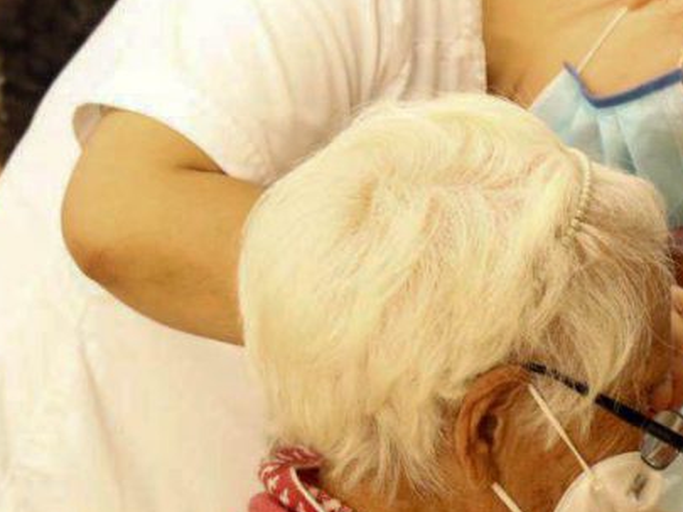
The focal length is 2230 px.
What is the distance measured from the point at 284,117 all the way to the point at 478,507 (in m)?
0.30

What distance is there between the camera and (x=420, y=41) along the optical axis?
160 cm

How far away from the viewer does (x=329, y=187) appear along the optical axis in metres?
1.35

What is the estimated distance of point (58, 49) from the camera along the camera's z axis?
275 cm

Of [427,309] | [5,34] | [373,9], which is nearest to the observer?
[427,309]

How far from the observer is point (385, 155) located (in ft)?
4.46

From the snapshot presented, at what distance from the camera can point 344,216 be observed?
1333 millimetres

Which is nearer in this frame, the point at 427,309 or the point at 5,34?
the point at 427,309

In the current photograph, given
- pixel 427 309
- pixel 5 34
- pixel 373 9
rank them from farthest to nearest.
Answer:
1. pixel 5 34
2. pixel 373 9
3. pixel 427 309

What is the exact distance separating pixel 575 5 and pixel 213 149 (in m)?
0.33

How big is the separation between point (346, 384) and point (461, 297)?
9 cm

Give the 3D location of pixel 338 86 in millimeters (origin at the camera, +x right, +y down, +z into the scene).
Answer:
(-2, -117, 1539)

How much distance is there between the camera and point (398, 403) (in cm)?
133

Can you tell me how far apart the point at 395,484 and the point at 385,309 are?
126 millimetres

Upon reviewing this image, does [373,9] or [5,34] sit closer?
[373,9]

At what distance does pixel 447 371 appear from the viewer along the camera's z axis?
1321mm

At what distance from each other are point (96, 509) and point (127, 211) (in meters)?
0.26

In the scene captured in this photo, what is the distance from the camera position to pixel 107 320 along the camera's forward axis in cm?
157

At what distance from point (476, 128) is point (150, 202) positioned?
22cm

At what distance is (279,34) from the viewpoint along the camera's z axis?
1.50m

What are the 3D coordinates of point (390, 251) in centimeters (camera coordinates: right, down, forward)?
(3, 0, 131)

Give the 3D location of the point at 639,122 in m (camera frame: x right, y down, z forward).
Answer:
(0.21, -0.09, 1.58)
